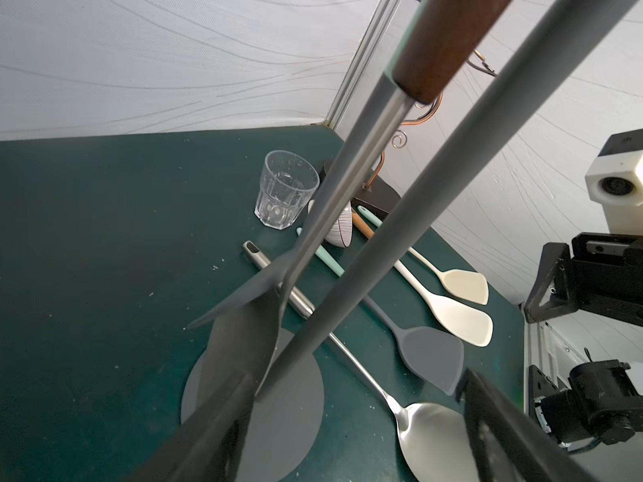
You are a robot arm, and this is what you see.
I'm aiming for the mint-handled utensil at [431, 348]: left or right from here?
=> Right, no doubt.
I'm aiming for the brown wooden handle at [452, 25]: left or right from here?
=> Right, no doubt.
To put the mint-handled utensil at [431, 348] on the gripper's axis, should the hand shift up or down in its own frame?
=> You'd move down.
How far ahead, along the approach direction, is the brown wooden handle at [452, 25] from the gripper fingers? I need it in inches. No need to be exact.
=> That'd be 1 inch.
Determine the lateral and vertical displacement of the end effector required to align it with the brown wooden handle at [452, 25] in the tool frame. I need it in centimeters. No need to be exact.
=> Move the gripper 3 centimeters to the right and 10 centimeters up.
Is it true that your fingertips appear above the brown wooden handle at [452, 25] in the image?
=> No.
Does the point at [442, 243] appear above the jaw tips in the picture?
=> Yes.
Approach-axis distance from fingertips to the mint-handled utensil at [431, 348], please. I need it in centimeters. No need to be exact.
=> Estimated 22 centimeters.
